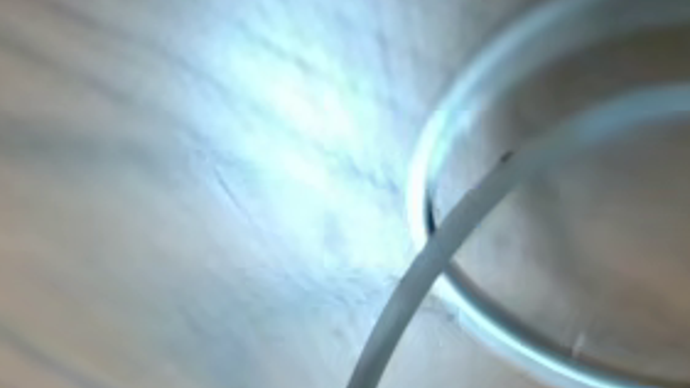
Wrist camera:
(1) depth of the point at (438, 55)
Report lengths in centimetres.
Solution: 11.3 centimeters
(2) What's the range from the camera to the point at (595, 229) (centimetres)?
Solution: 12.1 centimeters
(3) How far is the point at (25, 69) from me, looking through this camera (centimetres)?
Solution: 13.0 centimeters
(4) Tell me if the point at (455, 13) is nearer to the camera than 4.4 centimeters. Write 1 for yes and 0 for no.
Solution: 0
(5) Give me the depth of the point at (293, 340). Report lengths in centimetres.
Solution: 14.8 centimeters
